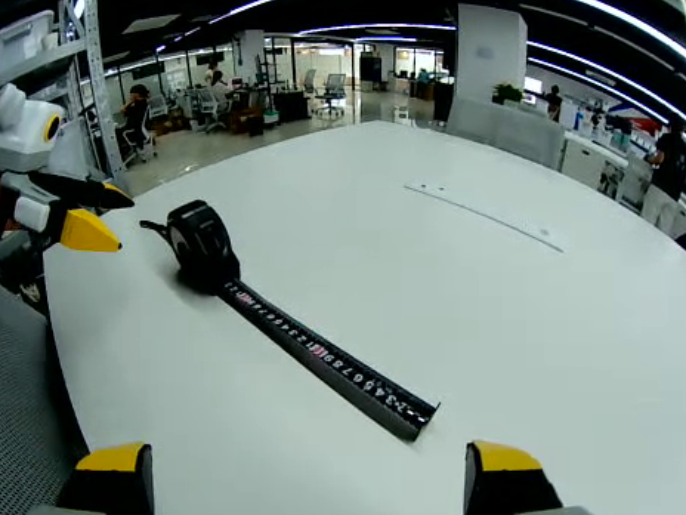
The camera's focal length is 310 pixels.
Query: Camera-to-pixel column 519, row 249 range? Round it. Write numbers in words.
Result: Forty centimetres.
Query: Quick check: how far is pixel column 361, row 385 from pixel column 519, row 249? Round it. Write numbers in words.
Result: Thirty-two centimetres.
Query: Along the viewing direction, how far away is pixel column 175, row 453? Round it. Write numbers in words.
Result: Sixteen centimetres.
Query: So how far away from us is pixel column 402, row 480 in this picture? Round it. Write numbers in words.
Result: Sixteen centimetres.
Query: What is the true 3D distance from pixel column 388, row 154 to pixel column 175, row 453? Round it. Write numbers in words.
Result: Seventy-two centimetres.
